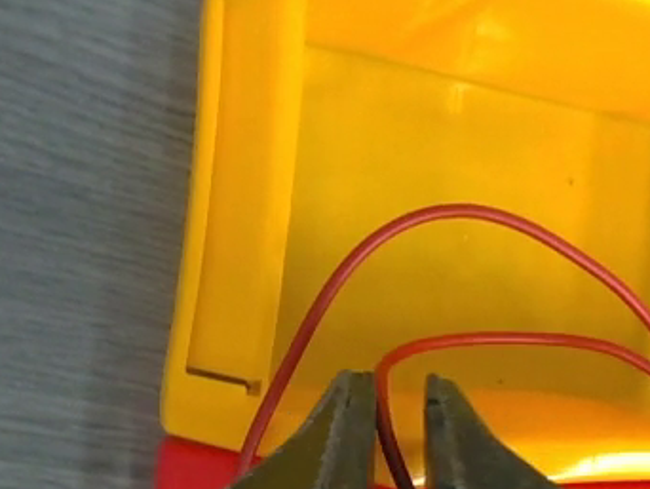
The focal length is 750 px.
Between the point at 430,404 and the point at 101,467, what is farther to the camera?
the point at 101,467

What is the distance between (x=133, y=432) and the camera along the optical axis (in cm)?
20.5

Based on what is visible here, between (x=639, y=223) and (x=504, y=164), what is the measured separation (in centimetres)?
5.9

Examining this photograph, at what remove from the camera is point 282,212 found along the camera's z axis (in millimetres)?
175

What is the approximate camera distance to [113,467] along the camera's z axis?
20.3 centimetres

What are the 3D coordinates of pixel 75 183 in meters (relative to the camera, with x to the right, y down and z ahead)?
(-0.064, -0.015, 0.203)

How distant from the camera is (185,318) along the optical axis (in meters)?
0.18

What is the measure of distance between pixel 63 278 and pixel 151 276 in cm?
2.2

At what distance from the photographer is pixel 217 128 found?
18.3 centimetres

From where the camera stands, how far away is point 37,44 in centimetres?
20.2

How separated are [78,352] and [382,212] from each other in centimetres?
9.3

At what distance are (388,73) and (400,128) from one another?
0.02 m

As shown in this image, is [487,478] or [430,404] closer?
[487,478]

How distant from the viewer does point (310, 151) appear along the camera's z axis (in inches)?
8.67

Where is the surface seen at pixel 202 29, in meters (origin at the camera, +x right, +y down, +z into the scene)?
(-0.029, -0.051, 0.187)

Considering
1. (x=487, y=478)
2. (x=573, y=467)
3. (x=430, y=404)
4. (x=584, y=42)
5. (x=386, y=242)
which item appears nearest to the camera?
(x=487, y=478)

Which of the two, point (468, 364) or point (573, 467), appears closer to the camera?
point (573, 467)

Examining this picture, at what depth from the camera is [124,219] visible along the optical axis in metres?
0.21

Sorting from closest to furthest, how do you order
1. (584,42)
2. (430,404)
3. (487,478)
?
1. (487,478)
2. (430,404)
3. (584,42)

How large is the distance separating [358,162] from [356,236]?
22 mm

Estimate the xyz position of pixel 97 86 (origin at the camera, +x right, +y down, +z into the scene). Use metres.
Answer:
(-0.059, -0.041, 0.206)

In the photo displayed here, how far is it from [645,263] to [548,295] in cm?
4.2

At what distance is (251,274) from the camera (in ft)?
0.57
